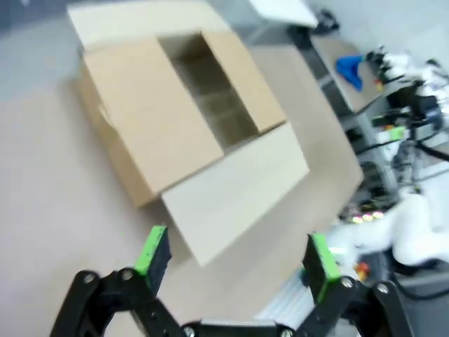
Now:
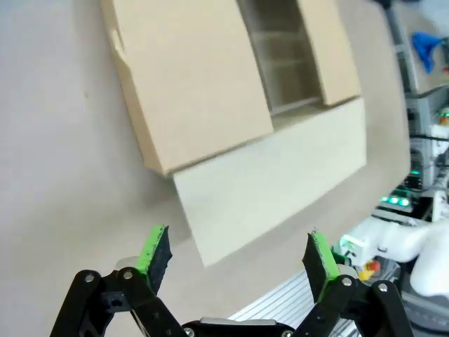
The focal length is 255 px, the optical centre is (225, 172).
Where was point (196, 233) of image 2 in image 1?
[187, 238]
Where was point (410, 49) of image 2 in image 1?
[336, 76]
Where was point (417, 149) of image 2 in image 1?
[369, 160]
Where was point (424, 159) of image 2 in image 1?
[380, 166]
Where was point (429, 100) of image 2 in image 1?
[368, 114]
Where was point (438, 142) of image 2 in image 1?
[386, 146]
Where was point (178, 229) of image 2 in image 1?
[172, 256]
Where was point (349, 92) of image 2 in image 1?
[275, 119]
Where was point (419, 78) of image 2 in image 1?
[352, 99]
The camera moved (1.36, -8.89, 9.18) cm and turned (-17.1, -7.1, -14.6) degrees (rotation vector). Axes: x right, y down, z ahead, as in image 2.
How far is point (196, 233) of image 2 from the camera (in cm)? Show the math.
Match in image 1: (187, 238)
Lens distortion: small
Without the rotation = (187, 238) rotated by (17.1, 7.1, 14.6) degrees = (214, 154)
Shift in y = 154 − 233 = -79 px
Pixels from centre = 154 − 172 = -18 px
Depth = (focal length × move down − pixels from centre × move ahead) ÷ shift = (255 × (-8.89) − (-18) × 9.18) ÷ (-79) = (-2266.95 − (-165.24)) ÷ (-79) = -2101.71 ÷ (-79) = 26.6 cm
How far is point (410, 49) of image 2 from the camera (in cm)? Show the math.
Match in image 1: (336, 76)
Lens distortion: too large to triangulate
Estimated depth ≈ 104.8 cm
